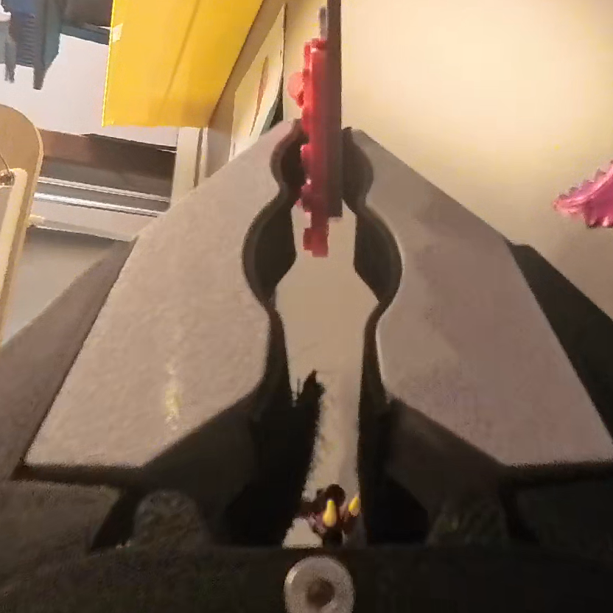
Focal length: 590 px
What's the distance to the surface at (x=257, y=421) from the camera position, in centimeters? ~7.4 centimeters
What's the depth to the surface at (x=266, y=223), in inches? ~3.9 inches
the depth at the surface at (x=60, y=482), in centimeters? ~6.8 centimeters
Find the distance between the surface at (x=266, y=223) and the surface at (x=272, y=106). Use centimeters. ~27.8 centimeters
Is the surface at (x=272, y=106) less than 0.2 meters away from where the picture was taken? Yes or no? No
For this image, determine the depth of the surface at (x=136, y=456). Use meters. ~0.070 meters
